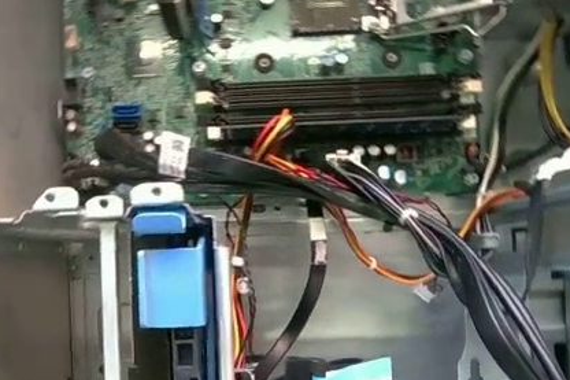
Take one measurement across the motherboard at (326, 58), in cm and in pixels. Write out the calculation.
Actual size ≈ 24.5 cm
Edges: (66, 58), (478, 58)
Size in the image = 478 − 66 = 412 px
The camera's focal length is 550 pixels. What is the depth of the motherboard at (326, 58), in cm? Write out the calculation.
Distance = focal length × actual size ÷ size in the image = 550 × 24.5 ÷ 412 = 32.7 cm
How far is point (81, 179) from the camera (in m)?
0.285
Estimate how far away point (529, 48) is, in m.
0.309
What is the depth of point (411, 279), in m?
0.311
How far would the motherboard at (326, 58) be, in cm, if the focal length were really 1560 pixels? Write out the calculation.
Distance = focal length × actual size ÷ size in the image = 1560 × 24.5 ÷ 412 = 92.8 cm
